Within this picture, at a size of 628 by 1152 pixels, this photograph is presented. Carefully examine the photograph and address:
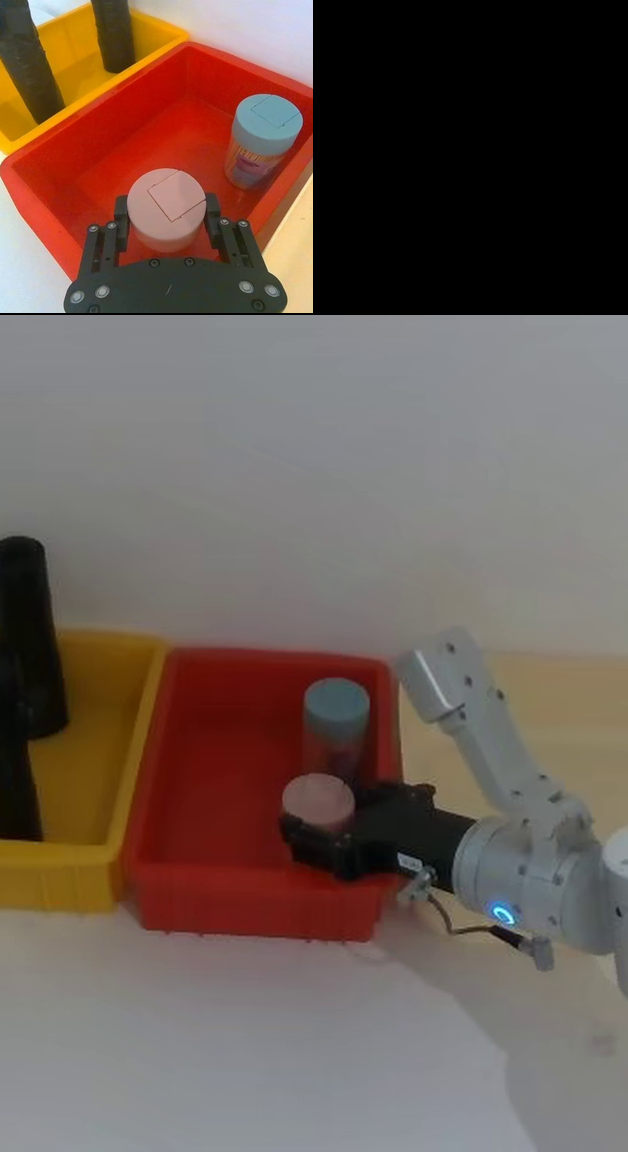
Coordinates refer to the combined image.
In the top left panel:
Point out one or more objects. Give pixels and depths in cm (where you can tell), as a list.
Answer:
- pink-lidded jar (165, 218): 15.5 cm
- red bin (38, 189)

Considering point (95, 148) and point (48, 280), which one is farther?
point (95, 148)

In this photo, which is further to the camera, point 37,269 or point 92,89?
point 92,89

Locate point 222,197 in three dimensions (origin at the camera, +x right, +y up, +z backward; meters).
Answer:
(0.062, -0.038, -0.241)

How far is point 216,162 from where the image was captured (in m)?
0.27

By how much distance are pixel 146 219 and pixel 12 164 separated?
12.2 centimetres

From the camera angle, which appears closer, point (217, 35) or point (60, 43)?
point (217, 35)

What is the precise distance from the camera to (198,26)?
0.30m

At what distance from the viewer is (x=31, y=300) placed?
21.1cm

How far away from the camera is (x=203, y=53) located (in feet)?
0.92

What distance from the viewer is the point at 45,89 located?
28.1 cm

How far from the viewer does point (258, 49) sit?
0.864ft

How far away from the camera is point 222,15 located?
269 millimetres

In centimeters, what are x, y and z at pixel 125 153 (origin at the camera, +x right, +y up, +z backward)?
(-3.4, 0.4, -28.2)

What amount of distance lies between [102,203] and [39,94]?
14.1 cm

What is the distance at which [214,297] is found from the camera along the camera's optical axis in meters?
0.10

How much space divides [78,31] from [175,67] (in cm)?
17.4

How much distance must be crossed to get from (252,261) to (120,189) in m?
0.15
